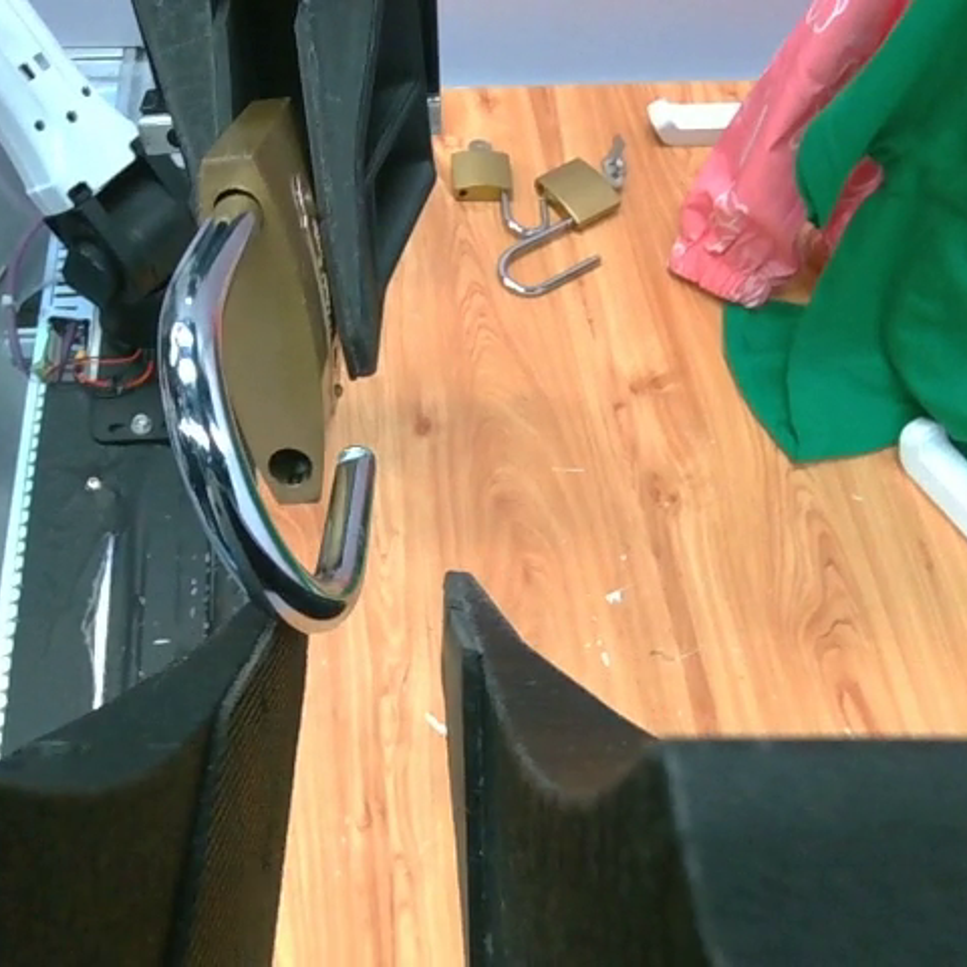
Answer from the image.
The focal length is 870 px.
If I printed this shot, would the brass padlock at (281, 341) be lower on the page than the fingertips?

No.

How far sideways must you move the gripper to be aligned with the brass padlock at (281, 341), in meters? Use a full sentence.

The side offset from the fingertips to the brass padlock at (281, 341) works out to 0.018 meters left.

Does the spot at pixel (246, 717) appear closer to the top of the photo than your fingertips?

No.

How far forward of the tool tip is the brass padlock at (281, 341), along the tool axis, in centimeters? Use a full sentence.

Counting only the direction the gripper points, the brass padlock at (281, 341) is ahead of the jaw tips by 3.8 centimeters.

